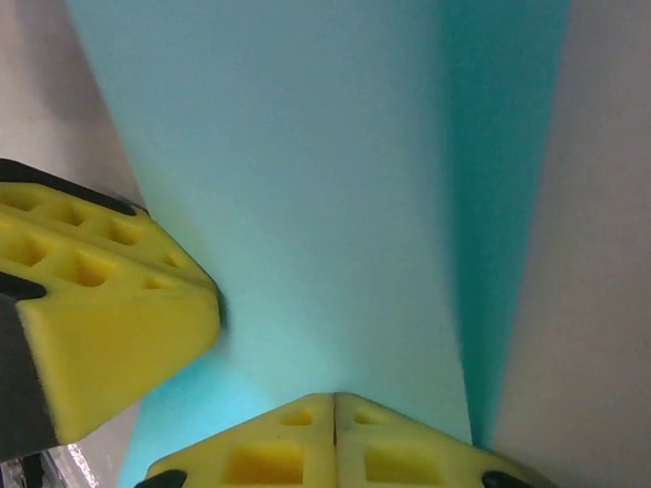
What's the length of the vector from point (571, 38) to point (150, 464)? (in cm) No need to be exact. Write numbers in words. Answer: nineteen centimetres
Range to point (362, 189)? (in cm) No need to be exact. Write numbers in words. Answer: eight centimetres
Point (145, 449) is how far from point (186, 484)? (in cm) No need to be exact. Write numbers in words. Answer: fourteen centimetres
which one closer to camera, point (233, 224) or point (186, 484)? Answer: point (186, 484)
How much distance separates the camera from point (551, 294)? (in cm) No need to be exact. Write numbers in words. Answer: six centimetres
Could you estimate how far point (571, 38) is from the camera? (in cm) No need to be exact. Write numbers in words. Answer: five centimetres
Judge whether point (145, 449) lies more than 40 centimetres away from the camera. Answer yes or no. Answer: no
